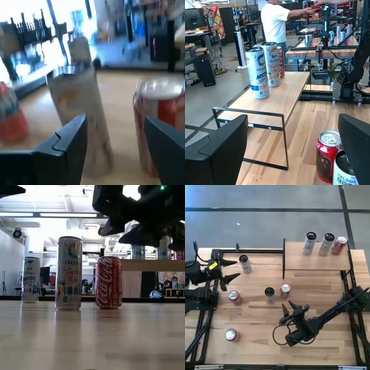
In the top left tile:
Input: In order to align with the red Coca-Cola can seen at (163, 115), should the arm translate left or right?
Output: right
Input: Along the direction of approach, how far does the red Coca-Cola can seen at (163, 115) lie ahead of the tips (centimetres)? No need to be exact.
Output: ~5 centimeters
